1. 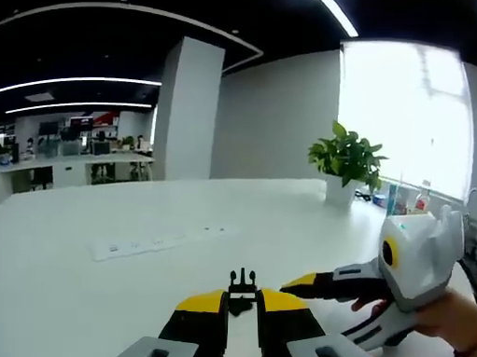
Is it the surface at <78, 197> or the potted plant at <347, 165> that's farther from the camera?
The potted plant at <347, 165>
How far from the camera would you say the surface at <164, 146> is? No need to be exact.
2.4m
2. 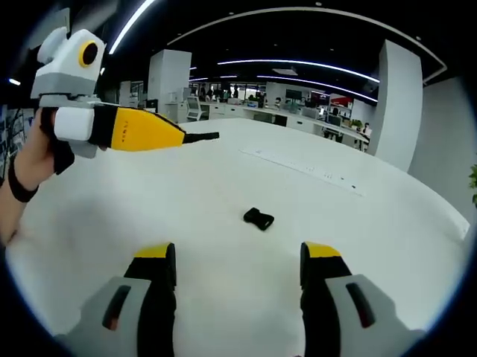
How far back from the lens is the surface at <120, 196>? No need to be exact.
0.2m
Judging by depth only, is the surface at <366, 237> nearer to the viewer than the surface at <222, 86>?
Yes
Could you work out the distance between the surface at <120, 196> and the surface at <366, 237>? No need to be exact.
0.3m
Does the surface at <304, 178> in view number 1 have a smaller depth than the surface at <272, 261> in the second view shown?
No
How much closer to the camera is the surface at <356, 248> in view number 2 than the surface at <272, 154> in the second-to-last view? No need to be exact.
2.9m
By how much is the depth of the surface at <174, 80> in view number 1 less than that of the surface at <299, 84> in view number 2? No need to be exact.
2.0m
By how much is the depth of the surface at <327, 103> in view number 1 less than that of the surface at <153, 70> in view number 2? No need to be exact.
1.3m
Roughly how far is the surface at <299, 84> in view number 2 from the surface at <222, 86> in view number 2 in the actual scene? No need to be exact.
2.7m
